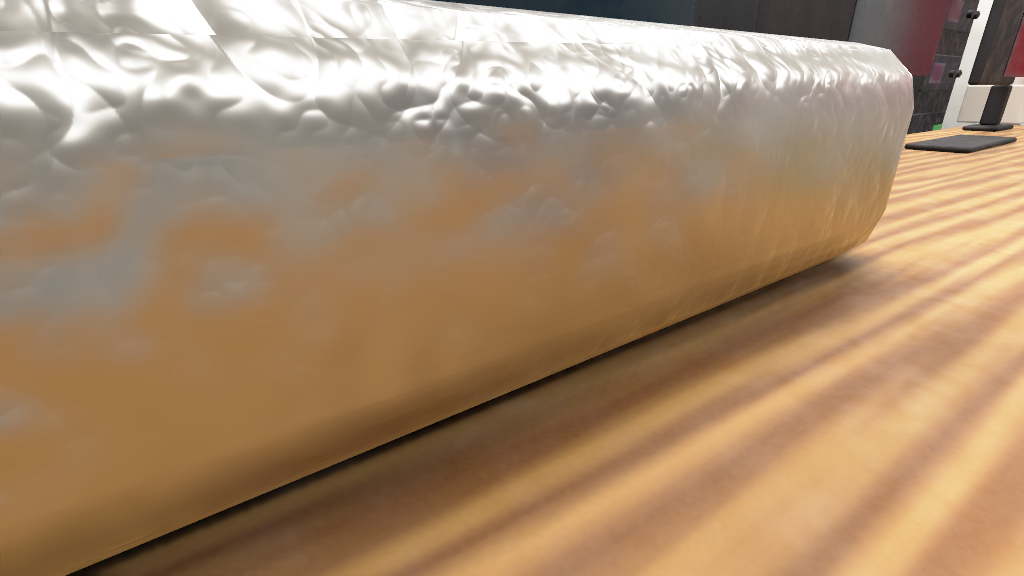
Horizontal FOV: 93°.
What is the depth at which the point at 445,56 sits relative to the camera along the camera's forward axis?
0.196 m

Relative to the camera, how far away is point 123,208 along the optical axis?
0.143 metres

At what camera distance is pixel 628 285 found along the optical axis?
0.291 m

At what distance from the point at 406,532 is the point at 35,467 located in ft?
0.428

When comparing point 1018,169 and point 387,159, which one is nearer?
point 387,159

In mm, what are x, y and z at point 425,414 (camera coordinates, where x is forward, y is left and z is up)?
(240, 42, -62)

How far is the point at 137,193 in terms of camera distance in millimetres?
144

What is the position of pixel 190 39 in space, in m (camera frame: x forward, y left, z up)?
(0.151, 0.098, 0.076)

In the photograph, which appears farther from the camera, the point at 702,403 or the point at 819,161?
the point at 819,161

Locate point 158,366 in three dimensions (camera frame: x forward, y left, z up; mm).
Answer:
(160, 115, -26)

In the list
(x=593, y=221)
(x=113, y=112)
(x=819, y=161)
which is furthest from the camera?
(x=819, y=161)

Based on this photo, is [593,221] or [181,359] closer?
[181,359]

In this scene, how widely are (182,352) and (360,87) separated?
0.109 metres

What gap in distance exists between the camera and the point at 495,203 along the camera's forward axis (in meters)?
0.218

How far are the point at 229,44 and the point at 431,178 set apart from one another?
78mm

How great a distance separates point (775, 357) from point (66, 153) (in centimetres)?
39.0

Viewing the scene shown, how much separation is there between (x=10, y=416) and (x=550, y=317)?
20.4cm

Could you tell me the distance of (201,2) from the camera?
0.159 meters

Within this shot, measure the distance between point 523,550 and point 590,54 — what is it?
0.755 feet

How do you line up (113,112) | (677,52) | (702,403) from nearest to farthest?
(113,112), (677,52), (702,403)

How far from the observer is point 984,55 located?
1752 millimetres

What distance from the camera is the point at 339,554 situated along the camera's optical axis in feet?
0.678

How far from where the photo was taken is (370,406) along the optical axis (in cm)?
21.4
